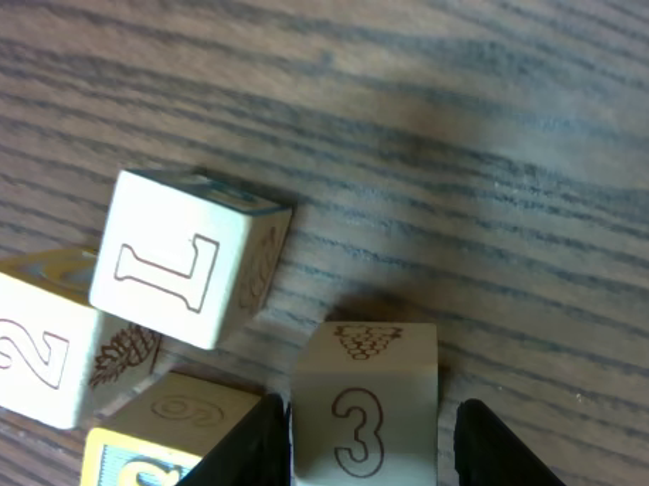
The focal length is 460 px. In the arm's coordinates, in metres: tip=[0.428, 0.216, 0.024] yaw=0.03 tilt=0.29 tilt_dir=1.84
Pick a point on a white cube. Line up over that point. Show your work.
White cube: at (364, 381)
Going straight down, the gripper lands at: (383, 421)
Error right in the picture ≈ -0.004 m
Error up in the picture ≈ 0.010 m
Picture right, in the arm's axes = (cos(yaw), sin(yaw)) = (cos(0.03), sin(0.03)) = (1.000, 0.030)
Picture up, in the arm's axes = (-sin(yaw), cos(yaw)) = (-0.030, 1.000)
Move = error right × picture right + error up × picture up = -0.004 × (1.000, 0.030) + 0.010 × (-0.030, 1.000) = (-0.004, 0.010) m
Goal = tip + move = (0.428, 0.216) + (-0.004, 0.010) = (0.424, 0.226) m
Length of the move = √((-0.004)² + 0.010²) = 0.011 m
Lined up before moving (within 0.02 m)? 0.011 < 0.02, so yes
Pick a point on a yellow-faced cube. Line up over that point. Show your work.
Yellow-faced cube: at (153, 439)
Going straight down, the gripper lands at: (383, 421)
Error right in the picture ≈ -0.051 m
Error up in the picture ≈ -0.007 m
Picture right, in the arm's axes = (cos(yaw), sin(yaw)) = (cos(0.03), sin(0.03)) = (1.000, 0.030)
Picture up, in the arm's axes = (-sin(yaw), cos(yaw)) = (-0.030, 1.000)
Move = error right × picture right + error up × picture up = -0.051 × (1.000, 0.030) + (-0.007) × (-0.030, 1.000) = (-0.051, -0.009) m
Goal = tip + move = (0.428, 0.216) + (-0.051, -0.009) = (0.377, 0.207) m
Length of the move = √((-0.051)² + (-0.009)²) = 0.052 m
Lined up before moving (within 0.02 m)? 0.052 ≥ 0.02, so no
